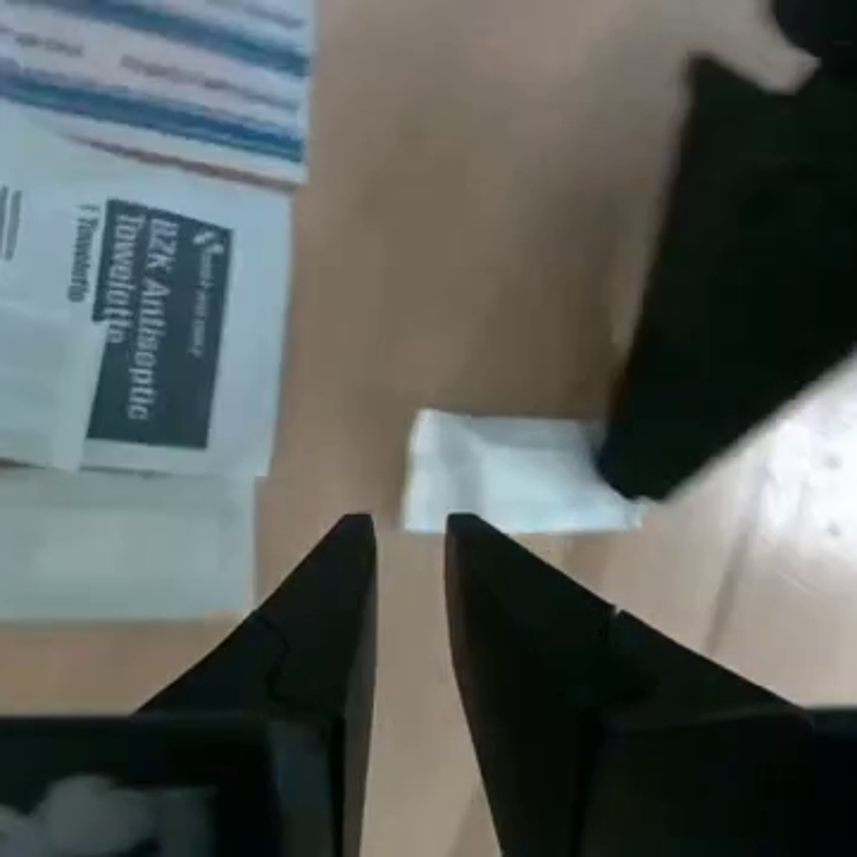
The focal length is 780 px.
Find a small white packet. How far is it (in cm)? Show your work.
Position in the image: (503, 467)
Edges: (523, 420), (523, 532)
Apparent size = 532 - 420 = 112 px
True size ≈ 2.1 cm
Distance from the camera = focal length * true size / apparent size = 780 * 2.1 / 112 = 14.6 cm
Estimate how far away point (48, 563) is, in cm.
11.1
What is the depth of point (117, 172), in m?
0.120
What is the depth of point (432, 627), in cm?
13.8
